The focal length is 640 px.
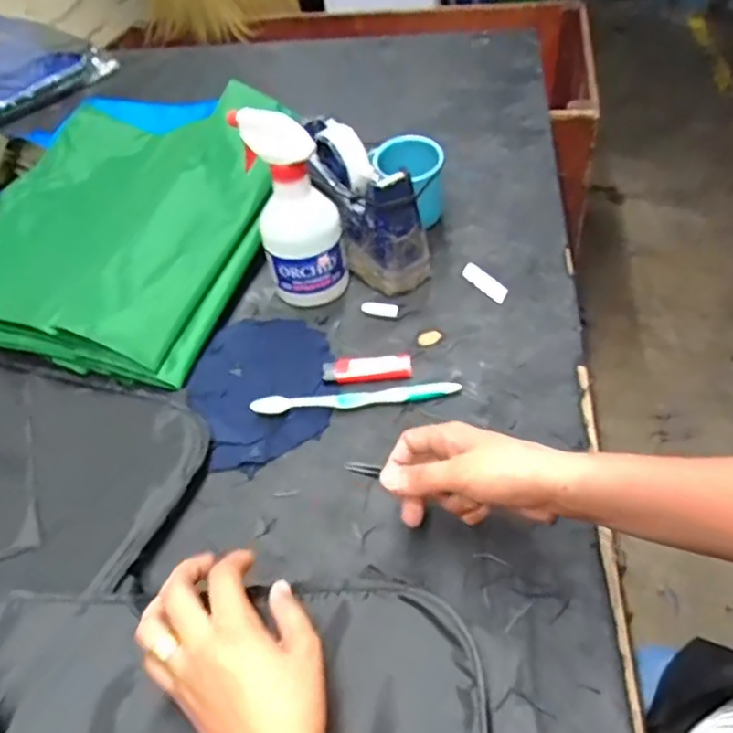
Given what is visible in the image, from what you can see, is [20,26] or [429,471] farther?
[20,26]

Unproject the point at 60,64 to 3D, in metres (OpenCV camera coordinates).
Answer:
(-0.509, -0.503, 1.061)

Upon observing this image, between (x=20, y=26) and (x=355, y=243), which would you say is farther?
(x=20, y=26)

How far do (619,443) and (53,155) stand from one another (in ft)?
4.04

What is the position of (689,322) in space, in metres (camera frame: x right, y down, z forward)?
(0.872, -0.120, 1.718)

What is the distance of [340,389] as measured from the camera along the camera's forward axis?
575 millimetres

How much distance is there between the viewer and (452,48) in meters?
1.02

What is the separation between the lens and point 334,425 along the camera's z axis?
552 millimetres

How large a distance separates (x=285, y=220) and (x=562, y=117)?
81.7 cm

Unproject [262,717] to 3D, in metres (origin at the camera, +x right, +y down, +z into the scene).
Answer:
(-0.052, 0.177, 0.321)

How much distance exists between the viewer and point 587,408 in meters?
0.54

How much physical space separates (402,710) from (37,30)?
1296 mm

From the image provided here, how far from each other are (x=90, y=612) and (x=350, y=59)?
3.052 feet

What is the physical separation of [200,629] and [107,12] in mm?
2139

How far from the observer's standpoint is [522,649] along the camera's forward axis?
0.41 metres

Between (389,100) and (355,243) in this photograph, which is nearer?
(355,243)

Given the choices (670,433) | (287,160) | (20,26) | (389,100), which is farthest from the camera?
(670,433)

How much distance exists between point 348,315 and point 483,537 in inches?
10.82

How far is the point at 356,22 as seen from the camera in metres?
1.69

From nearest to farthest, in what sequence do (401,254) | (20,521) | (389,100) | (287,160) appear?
(20,521) → (287,160) → (401,254) → (389,100)

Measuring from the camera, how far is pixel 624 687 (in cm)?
39.0

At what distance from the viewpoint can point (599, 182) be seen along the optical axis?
83.71 inches

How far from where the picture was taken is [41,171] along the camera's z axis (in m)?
0.83
